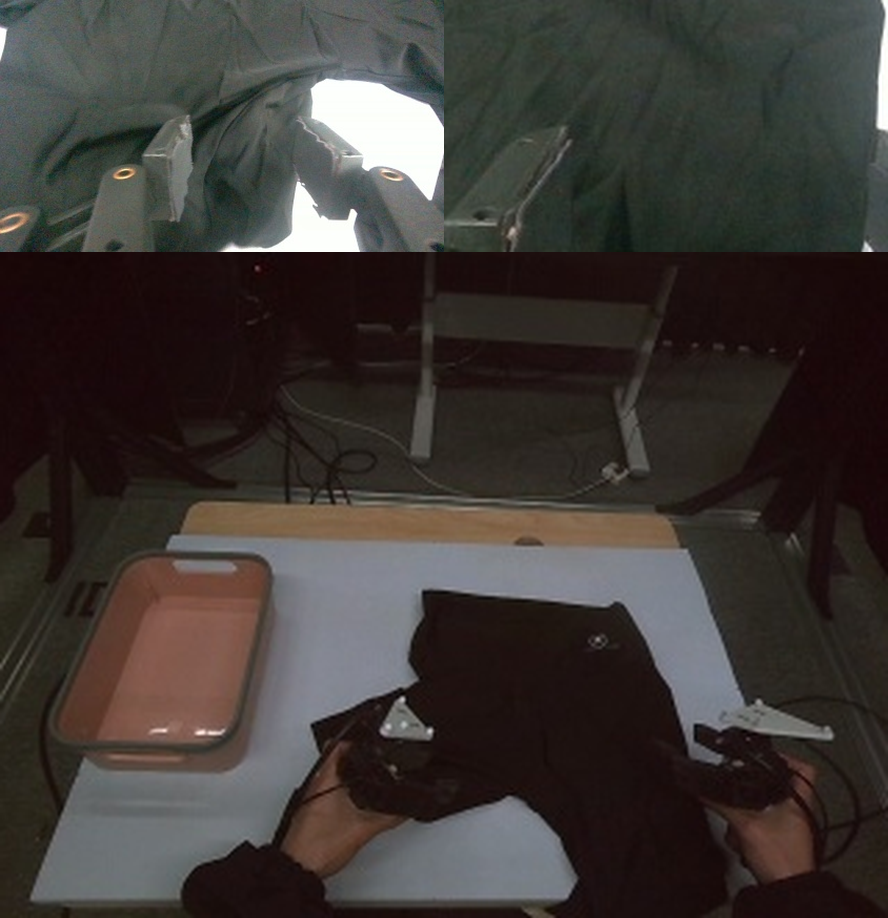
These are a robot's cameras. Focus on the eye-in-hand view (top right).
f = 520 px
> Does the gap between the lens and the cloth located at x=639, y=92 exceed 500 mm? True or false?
false
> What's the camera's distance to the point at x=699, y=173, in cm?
17.4 cm
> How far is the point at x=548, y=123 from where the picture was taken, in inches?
7.6 in
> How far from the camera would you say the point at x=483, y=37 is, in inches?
8.5 in
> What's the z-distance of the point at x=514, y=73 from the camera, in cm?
20.6 cm
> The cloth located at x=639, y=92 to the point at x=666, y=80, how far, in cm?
1.1 cm
